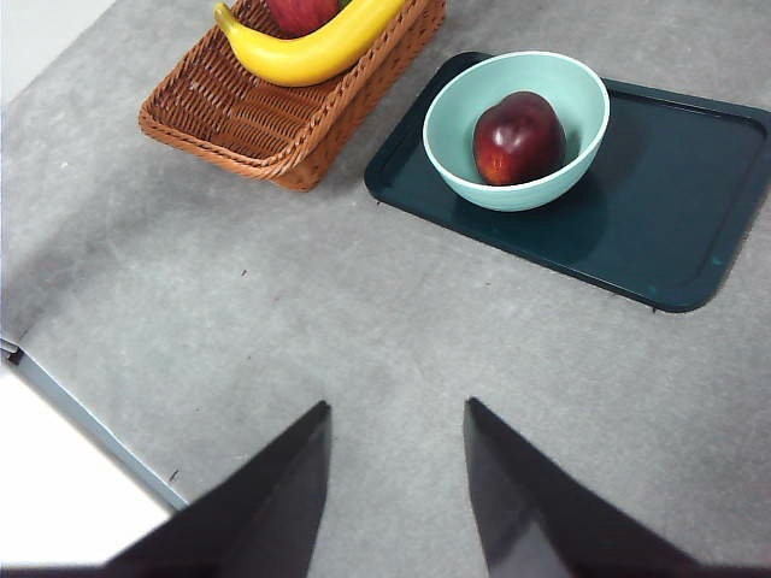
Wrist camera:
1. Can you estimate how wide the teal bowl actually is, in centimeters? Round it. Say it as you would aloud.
Twelve centimetres
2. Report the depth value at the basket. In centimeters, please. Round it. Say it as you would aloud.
Fifty-two centimetres
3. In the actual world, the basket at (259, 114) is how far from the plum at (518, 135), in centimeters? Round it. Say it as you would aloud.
Twenty-eight centimetres
